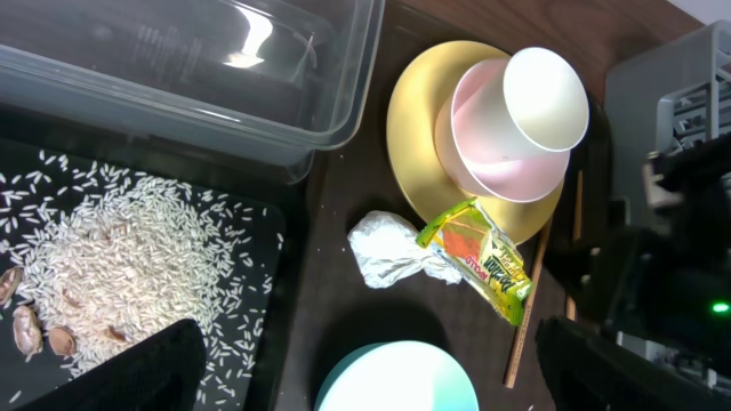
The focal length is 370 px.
[request] What vertical correction in the tool frame aligns the tool tip with the black tray seen at 31,131? (Unit: millimetres) Use a full sentence.
[reply] In the end effector's frame, the black tray seen at 31,131's up/down displacement from the approach line is 15 mm up.
[request] What vertical correction in the tool frame aligns the tool tip with the light blue bowl seen at 400,376? (Unit: millimetres) Use a full sentence.
[reply] In the end effector's frame, the light blue bowl seen at 400,376's up/down displacement from the approach line is 161 mm down.
[request] Is the yellow-green wrapper seen at 463,235 positioned to the left or right of the gripper in this frame? Use a full sentence.
[reply] In the photo, the yellow-green wrapper seen at 463,235 is found to the right of the gripper.
[request] The yellow-green wrapper seen at 463,235 is how far from the camera? (Unit: millimetres) Use a full sentence.
[reply] The camera depth at the yellow-green wrapper seen at 463,235 is 278 mm.
[request] How much more forward travel do the fingers need to be level with the light blue bowl seen at 400,376? (Unit: millimetres) Use a full sentence.
[reply] The forward offset of the light blue bowl seen at 400,376 from the gripper's fingertips along the gripper's pointing direction is 120 mm.
[request] Check: the light blue bowl seen at 400,376 lies to the left of the end effector? Write 1 for yes and 0 for no.
[reply] 0
[request] Sideways adjustment for the black tray seen at 31,131? (Unit: millimetres) Use a full sentence.
[reply] Laterally, the black tray seen at 31,131 lies away from the gripper tips by 202 mm to the left.
